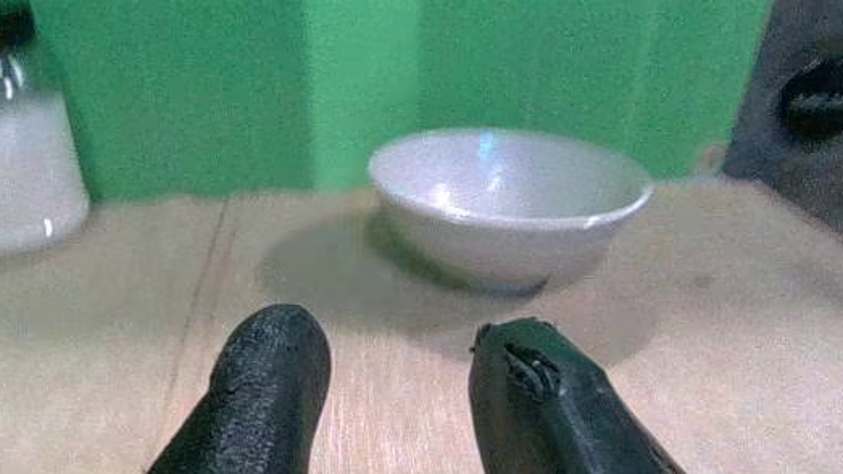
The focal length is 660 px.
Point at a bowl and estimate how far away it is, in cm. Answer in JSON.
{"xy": [508, 202], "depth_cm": 44.4}
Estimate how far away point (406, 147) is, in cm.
44.2
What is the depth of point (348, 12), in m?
0.464
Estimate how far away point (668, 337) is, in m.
0.360
